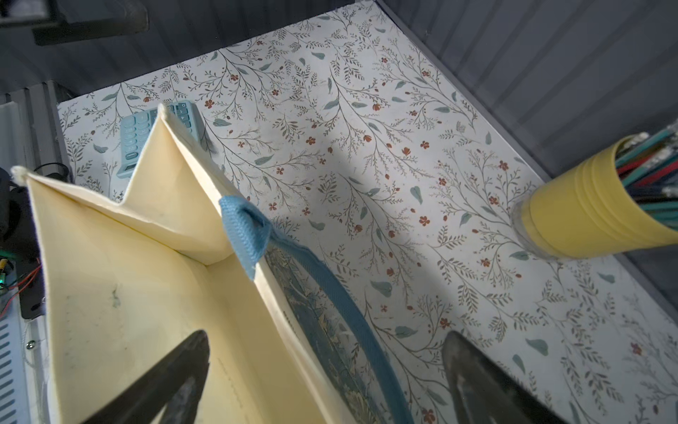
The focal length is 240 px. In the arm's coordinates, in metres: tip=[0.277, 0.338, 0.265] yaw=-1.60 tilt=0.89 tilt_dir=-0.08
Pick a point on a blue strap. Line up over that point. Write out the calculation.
Blue strap: pixel (248, 227)
Going straight down, the gripper lands at: (316, 330)
Gap right in the picture ≈ -0.041 m
Gap up in the picture ≈ 0.048 m
Picture right, in the arm's axes = (cos(yaw), sin(yaw)) = (cos(-1.60), sin(-1.60)) = (-0.029, -1.000)
Picture up, in the arm's axes = (-sin(yaw), cos(yaw)) = (1.000, -0.029)
Move = gap right * picture right + gap up * picture up = -0.041 * (-0.029, -1.000) + 0.048 * (1.000, -0.029) = (0.049, 0.040) m
Target = tip + move = (0.277, 0.338) + (0.049, 0.040) = (0.326, 0.378) m
Distance to move = sqrt(0.049^2 + 0.040^2) = 0.063 m
Lined up before the move (within 0.02 m)? 0.063 >= 0.02, so no
